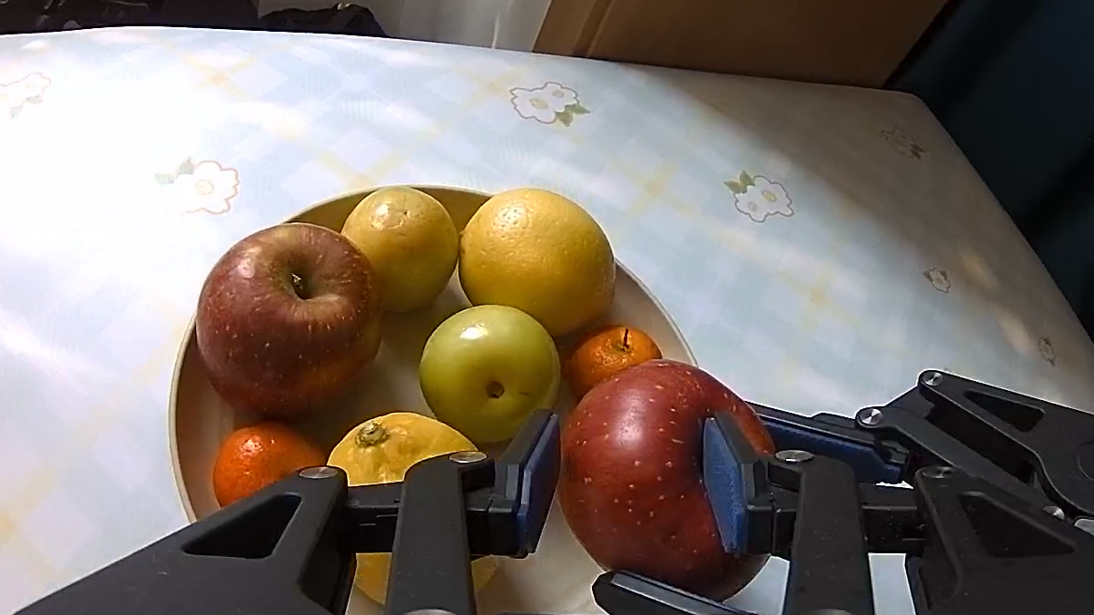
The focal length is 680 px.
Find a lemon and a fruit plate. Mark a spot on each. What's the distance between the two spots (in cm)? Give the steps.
Lemon: pixel (532, 252), depth: about 23.8 cm
Fruit plate: pixel (552, 580), depth: about 21.6 cm
Gap across the image: about 11.3 cm
Depth gap = 23.8 - 21.6 = 2.2 cm
Distance = sqrt(gap across the image^2 + depth gap^2) = sqrt(11.3^2 + 2.2^2) = 11.5 cm
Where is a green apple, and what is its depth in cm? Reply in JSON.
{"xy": [492, 363], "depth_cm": 21.0}
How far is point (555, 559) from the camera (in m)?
0.222
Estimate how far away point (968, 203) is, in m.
0.510
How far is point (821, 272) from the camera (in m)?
0.378
